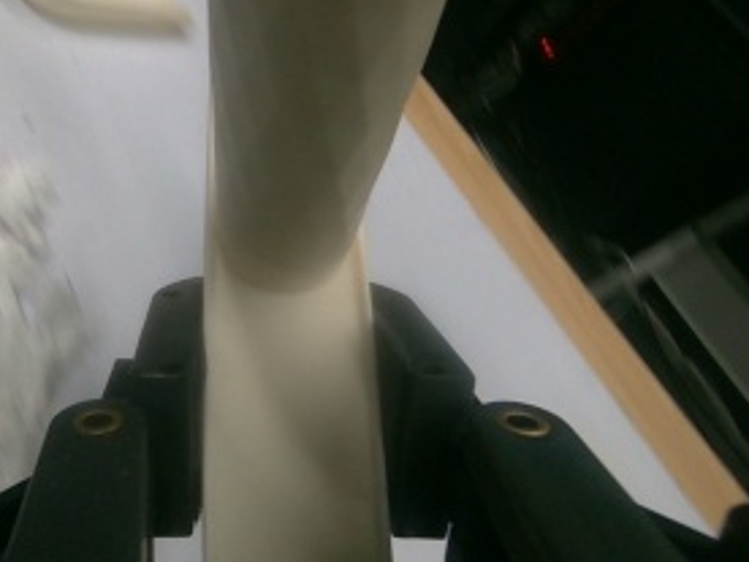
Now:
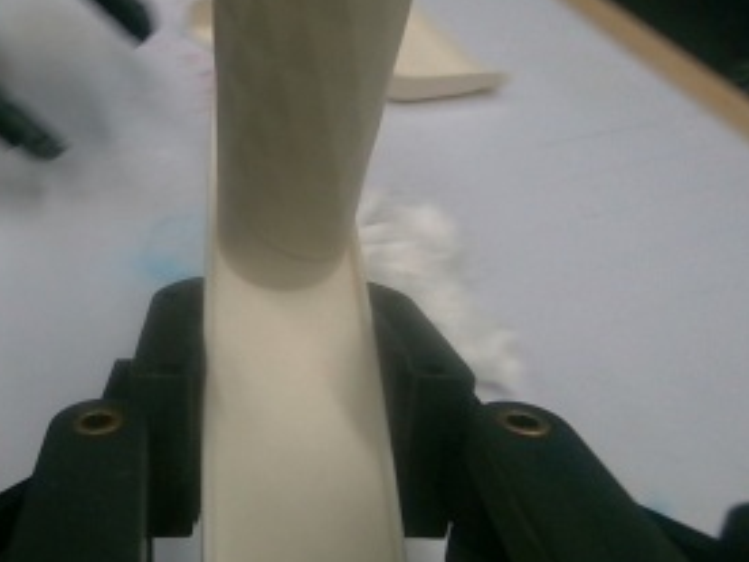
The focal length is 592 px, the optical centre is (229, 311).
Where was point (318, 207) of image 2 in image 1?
moved
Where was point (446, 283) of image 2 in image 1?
[58, 234]
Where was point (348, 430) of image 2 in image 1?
moved
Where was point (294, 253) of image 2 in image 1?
moved
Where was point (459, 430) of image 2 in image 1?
on the gripper
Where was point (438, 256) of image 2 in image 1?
[58, 203]
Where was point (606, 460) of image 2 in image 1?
hidden
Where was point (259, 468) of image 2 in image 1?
moved
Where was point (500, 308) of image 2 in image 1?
[114, 265]
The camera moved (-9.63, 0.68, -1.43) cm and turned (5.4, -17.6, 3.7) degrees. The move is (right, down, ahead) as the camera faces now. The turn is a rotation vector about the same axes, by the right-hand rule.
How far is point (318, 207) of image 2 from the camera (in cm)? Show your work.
In image 1: it moved, so can't triangulate
Estimated depth ~ 8.8 cm
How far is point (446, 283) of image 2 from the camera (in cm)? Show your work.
In image 1: (58, 234)
Lens distortion: small
Corrected for the turn = (58, 234) rotated by (-5.4, 17.6, -3.7) degrees = (242, 297)
Parallax in x = 242 - 446 = -204 px
Pixels from centre = 242 - 229 = 13 px
Depth = (focal length * move right - pixels from centre * move ahead) / parallax = (592 * (-9.63) - 13 * (-1.43)) / (-204) = (-5700.96 - (-18.59)) / (-204) = -5682.37 / (-204) = 27.9 cm
